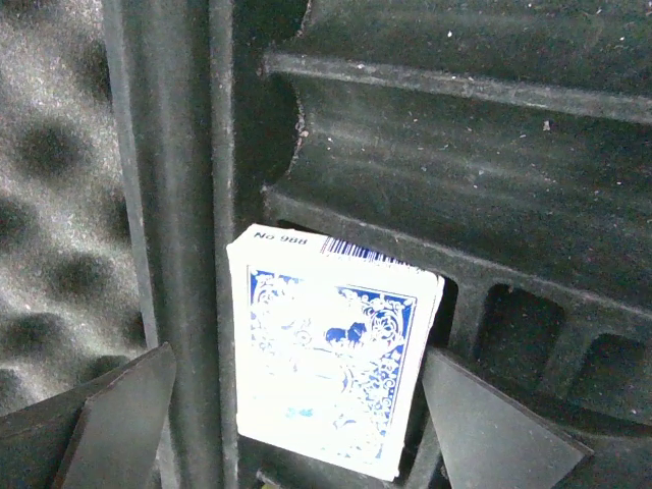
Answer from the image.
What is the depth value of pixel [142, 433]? 0.112 metres
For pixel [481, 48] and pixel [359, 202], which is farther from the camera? pixel [359, 202]
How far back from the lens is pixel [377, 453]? 0.146 metres
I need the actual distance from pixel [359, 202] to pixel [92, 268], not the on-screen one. 0.104 metres
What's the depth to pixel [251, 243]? 0.131 metres
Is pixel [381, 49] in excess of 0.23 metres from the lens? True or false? false
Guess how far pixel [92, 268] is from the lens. 0.162 metres
